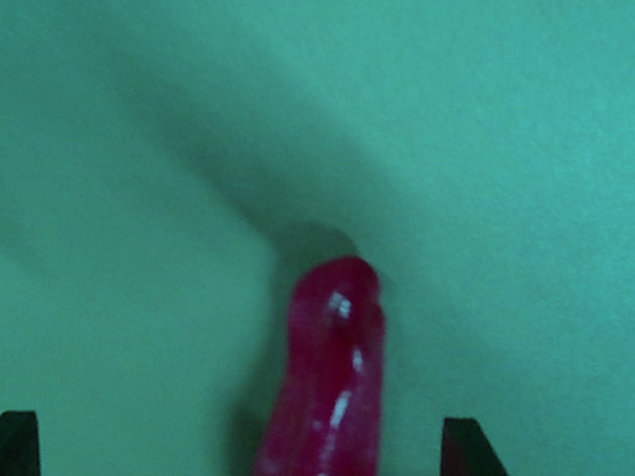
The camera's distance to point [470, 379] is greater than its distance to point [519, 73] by 2.9 centimeters.
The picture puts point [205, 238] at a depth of 20.8 centimeters.
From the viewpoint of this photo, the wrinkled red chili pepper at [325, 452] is 18.9 centimeters away.
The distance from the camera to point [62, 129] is 20.1 centimeters.
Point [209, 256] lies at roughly 21.0 centimeters from the camera.
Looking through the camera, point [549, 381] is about 21.2 centimeters away.
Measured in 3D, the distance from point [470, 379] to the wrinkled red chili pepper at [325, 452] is 5.4 centimeters.
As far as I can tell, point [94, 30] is 19.2 centimeters from the camera.
